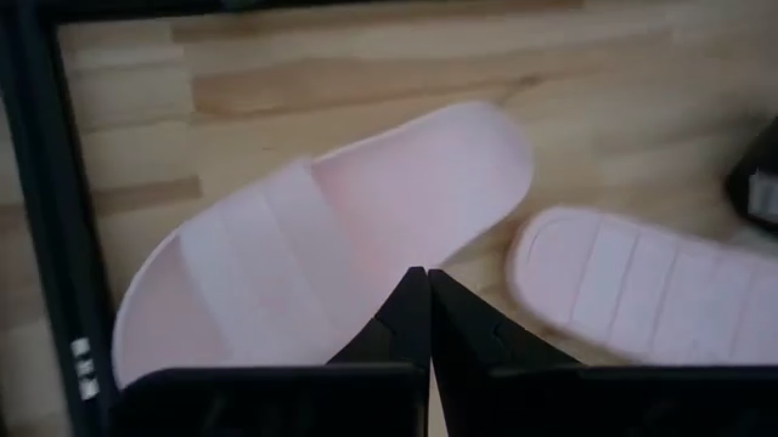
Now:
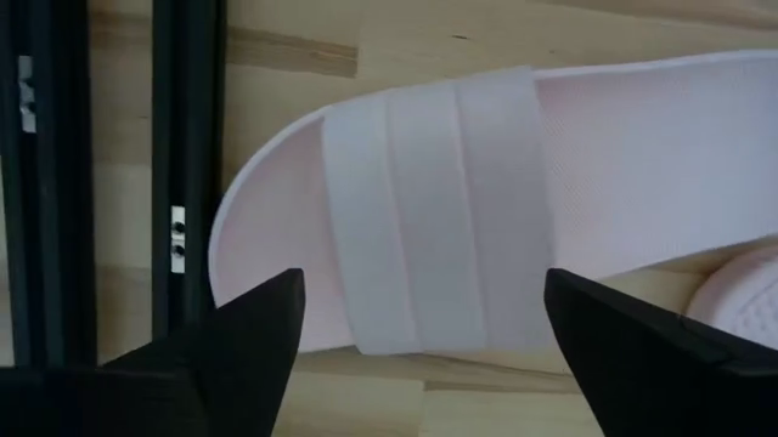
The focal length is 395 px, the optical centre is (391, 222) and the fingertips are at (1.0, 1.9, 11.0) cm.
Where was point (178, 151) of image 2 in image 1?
[68, 294]
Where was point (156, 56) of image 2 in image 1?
[35, 233]
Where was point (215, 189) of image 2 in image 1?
[109, 312]
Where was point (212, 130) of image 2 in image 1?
[95, 269]
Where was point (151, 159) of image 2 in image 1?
[45, 309]
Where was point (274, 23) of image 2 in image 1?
[128, 179]
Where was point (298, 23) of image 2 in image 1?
[147, 173]
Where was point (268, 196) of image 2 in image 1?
[156, 302]
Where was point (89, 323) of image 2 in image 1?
out of view
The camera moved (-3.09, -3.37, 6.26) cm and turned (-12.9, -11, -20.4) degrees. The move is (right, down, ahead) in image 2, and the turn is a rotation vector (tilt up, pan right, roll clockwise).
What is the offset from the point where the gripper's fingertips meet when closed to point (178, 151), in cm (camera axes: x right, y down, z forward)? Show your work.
Same point in image 1: (68, 294)
Lens distortion: small
With the camera's turn undone = (68, 294) rotated by (12.9, 11, 20.4) degrees = (185, 111)
Disparity in y = 111 - 151 = -40 px
Pixels from centre = 111 - 222 = -111 px
Depth = (focal length * move down - pixels from centre * move ahead) / disparity = (395 * (-3.37) - (-111) * 6.26) / (-40) = (-1331.15 - (-694.86)) / (-40) = -636.29 / (-40) = 15.9 cm
Right of the camera = (x - centre x) * depth / focal length = (178 - 391) * 15.9 / 395 = -8.6 cm
Down from the camera = (y - centre y) * depth / focal length = (151 - 222) * 15.9 / 395 = -2.9 cm
Offset = (right, down, depth) - fingertips = (-8.6, -2.9, 15.9) - (1.0, 1.9, 11.0) = (-9.6, -4.8, 4.9) cm
Between the fingers? no
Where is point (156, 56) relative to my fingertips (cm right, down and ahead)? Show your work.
Same point in image 1: (35, 233)
Lens distortion: small, but the parallax is too slight for a reliable depth
Estimated depth ≈ 15.8 cm
Right of the camera ≈ -9.6 cm
Down from the camera ≈ -6.7 cm
Offset = (right, down, depth) - fingertips = (-9.6, -6.7, 15.8) - (1.0, 1.9, 11.0) = (-10.6, -8.6, 4.8) cm
Between the fingers? no
